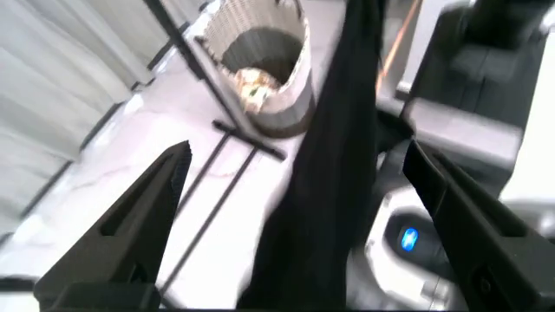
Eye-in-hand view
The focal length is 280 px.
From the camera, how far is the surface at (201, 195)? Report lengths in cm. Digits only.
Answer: 121.1
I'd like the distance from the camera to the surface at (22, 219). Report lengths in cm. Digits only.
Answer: 131.1
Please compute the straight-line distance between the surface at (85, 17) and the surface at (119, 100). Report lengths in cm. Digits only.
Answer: 43.3
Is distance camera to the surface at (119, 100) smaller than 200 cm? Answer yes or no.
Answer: yes
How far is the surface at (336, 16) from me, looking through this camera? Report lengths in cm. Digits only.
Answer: 150.5
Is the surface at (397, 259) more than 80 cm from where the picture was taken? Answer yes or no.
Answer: no
